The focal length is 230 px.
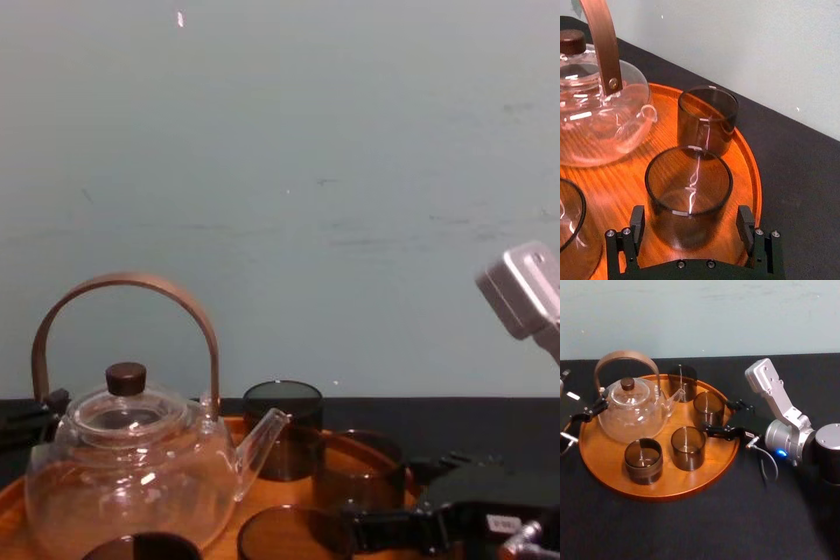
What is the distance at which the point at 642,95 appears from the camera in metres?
0.240

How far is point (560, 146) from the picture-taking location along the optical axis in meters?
0.209

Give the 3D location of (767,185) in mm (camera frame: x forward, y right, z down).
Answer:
(254, 73, 49)

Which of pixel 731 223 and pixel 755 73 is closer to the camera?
pixel 731 223

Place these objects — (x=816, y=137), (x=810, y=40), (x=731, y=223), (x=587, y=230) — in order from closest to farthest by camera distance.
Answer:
1. (x=587, y=230)
2. (x=731, y=223)
3. (x=810, y=40)
4. (x=816, y=137)

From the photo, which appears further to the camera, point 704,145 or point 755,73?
point 755,73

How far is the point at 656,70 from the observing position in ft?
1.440

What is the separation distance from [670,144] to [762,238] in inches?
6.43

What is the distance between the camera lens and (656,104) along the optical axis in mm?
345

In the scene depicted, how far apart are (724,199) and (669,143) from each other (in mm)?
132

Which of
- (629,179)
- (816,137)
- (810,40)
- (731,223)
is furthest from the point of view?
(816,137)

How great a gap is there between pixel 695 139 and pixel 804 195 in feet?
0.424

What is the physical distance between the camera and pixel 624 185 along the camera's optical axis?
230mm

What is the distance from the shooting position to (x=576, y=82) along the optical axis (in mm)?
197

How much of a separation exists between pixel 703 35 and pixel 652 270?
37.7 centimetres

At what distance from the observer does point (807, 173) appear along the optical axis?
27.2 cm

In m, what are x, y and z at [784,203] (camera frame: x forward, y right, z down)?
(0.239, 0.085, 0.065)

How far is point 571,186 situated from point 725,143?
0.538 feet

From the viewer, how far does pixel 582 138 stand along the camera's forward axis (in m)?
0.208

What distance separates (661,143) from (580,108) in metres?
0.107

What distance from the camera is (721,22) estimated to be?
365 mm

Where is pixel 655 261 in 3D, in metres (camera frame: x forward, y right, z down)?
(0.180, -0.036, 0.098)

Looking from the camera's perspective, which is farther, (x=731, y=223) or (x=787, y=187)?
(x=787, y=187)
